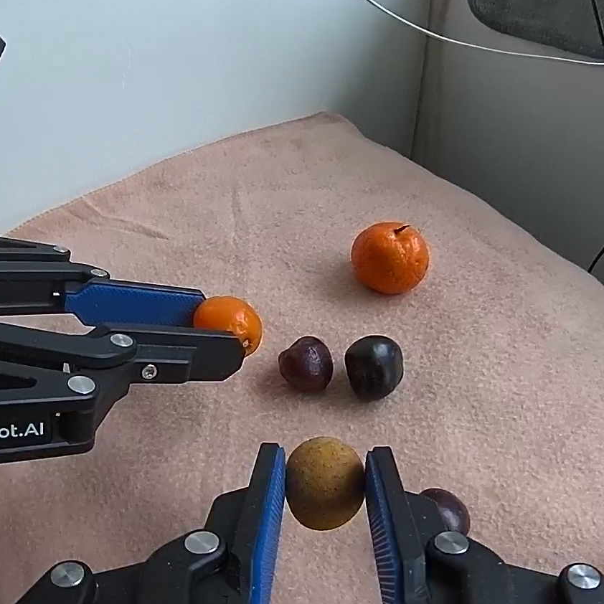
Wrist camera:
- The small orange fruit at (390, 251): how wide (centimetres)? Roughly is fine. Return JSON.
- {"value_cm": 4}
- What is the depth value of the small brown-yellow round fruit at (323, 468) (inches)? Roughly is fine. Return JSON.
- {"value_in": 5}
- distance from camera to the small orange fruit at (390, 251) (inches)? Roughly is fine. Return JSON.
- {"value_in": 9}
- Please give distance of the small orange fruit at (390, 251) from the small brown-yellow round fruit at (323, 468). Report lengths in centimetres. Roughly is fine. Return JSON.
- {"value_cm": 13}
